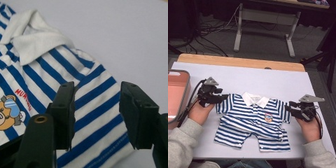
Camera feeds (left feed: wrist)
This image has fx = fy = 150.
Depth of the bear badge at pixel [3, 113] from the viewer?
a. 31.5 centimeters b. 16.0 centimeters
b
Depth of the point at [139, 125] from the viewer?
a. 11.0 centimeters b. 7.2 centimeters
b
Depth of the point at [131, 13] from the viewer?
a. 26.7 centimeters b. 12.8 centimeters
a
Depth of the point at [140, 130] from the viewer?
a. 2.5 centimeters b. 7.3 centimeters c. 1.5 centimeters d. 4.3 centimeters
b
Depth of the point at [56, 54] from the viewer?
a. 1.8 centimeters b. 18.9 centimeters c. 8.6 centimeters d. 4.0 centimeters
b
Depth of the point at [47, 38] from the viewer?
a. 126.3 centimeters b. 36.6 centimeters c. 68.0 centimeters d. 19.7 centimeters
d
